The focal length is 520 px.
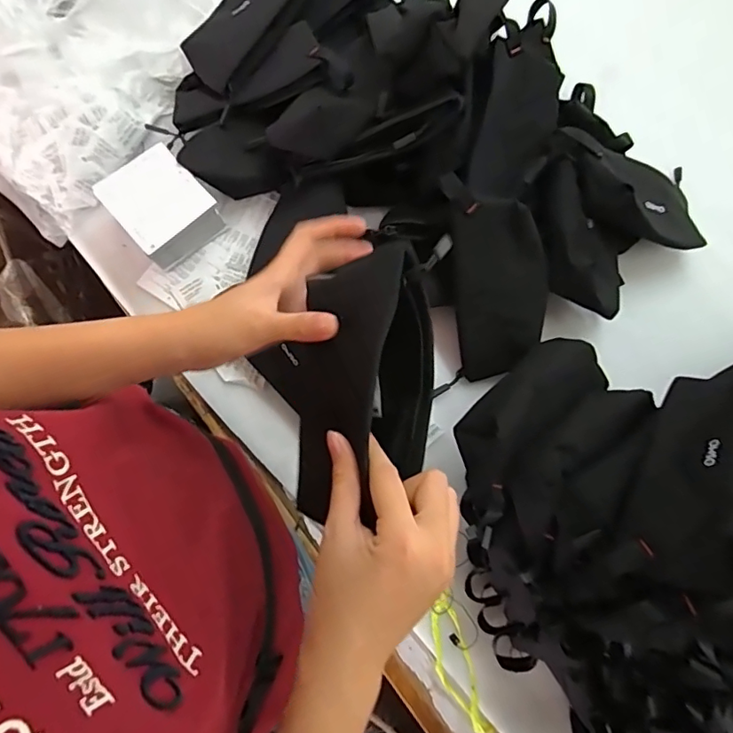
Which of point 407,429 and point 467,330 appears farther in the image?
point 467,330

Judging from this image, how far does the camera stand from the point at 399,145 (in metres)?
0.53

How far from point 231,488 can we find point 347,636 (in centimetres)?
15.9

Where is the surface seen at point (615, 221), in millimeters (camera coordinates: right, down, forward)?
(274, -159, 567)

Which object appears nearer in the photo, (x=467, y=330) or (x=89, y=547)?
(x=89, y=547)

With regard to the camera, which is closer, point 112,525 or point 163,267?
point 112,525

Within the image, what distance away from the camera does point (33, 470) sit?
0.798 ft

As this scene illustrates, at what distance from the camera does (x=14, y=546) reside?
0.687 feet

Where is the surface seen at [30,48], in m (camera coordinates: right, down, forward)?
(-0.373, -0.353, 0.573)

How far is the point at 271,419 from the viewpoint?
56.6 centimetres

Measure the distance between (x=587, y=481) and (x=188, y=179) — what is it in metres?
0.49

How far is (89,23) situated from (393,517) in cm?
65.2

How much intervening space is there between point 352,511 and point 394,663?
32.7cm

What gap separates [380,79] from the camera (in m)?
0.53

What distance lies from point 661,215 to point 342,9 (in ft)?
1.45

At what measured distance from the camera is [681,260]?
0.60 m

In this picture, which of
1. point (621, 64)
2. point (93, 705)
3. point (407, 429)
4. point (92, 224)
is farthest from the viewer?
point (621, 64)

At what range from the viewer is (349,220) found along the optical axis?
0.38 meters

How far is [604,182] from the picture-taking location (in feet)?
1.73

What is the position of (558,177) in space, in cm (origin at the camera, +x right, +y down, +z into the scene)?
(20.5, -20.2, 55.0)

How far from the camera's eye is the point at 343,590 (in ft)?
0.91

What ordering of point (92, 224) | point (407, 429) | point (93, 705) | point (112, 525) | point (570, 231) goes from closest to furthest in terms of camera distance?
point (93, 705), point (112, 525), point (407, 429), point (570, 231), point (92, 224)

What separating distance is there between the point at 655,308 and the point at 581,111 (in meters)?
0.24
